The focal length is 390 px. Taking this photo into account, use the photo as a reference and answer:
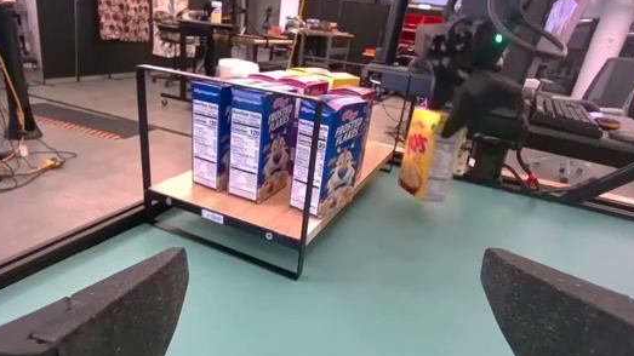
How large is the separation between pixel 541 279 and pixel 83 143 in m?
3.461

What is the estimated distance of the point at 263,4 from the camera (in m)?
4.521

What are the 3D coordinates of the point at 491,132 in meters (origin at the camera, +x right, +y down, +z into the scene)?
(0.288, -0.074, 0.663)

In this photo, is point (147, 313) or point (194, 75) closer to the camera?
point (147, 313)

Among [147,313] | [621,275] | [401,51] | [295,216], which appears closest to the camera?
[147,313]

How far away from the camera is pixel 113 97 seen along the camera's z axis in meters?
4.251

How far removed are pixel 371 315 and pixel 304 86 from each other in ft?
0.914

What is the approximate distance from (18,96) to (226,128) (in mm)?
3216

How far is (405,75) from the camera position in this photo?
3.729ft

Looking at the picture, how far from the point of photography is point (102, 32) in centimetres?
430.5

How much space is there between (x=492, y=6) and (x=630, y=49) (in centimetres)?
481.5

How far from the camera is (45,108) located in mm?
3660

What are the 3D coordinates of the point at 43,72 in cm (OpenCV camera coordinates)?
(-283.2, -109.5, 396.1)

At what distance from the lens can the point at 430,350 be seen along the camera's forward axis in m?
0.314

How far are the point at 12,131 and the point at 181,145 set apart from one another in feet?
4.119

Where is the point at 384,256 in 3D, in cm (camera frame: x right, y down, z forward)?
(7.6, 8.9, 44.3)

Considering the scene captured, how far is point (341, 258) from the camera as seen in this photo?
426mm

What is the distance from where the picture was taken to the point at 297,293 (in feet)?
1.182

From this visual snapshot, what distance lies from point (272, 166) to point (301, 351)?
20.5 cm

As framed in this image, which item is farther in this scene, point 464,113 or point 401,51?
point 401,51

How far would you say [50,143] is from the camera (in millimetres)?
2906

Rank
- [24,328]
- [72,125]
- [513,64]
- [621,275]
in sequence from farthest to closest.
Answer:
[72,125] > [513,64] > [621,275] > [24,328]

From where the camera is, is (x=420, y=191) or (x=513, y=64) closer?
(x=420, y=191)
